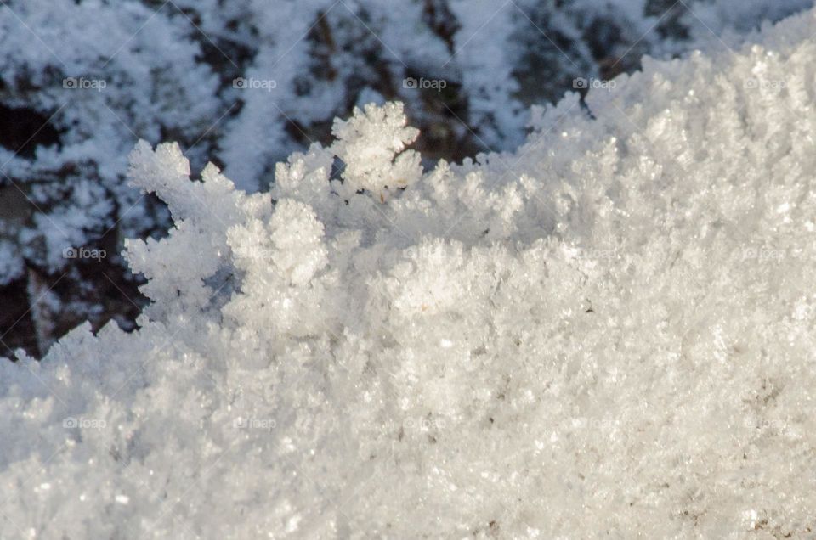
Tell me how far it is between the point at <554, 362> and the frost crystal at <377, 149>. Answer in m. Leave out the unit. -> 0.061
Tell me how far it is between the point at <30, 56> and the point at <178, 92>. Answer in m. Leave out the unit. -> 0.040
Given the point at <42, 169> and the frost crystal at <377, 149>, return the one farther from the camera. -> point at <42, 169>
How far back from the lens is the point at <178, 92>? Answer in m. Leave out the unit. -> 0.314
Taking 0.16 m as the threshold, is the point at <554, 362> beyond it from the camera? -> yes
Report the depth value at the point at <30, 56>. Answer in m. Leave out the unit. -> 0.304
